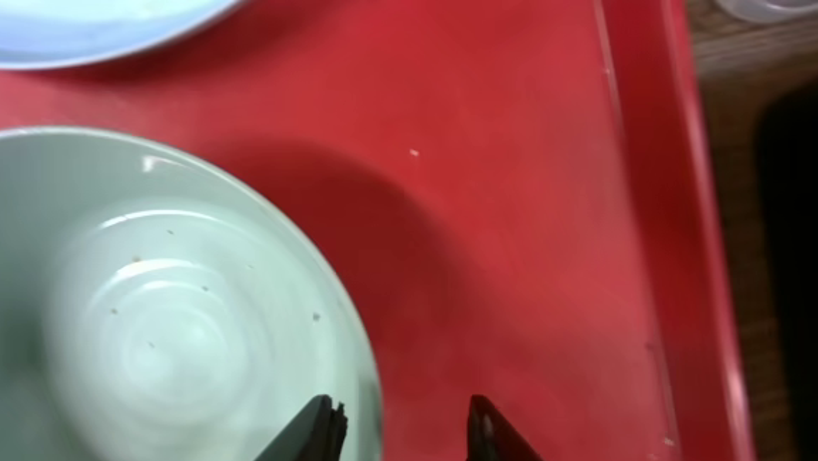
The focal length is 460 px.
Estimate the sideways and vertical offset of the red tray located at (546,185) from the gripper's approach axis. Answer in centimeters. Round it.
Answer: 4 centimeters right; 3 centimeters up
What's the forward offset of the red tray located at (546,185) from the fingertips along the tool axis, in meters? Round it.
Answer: 0.06 meters
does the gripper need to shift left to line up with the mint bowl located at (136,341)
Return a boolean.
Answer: True
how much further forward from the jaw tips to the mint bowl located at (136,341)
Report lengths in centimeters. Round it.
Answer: 4 centimeters
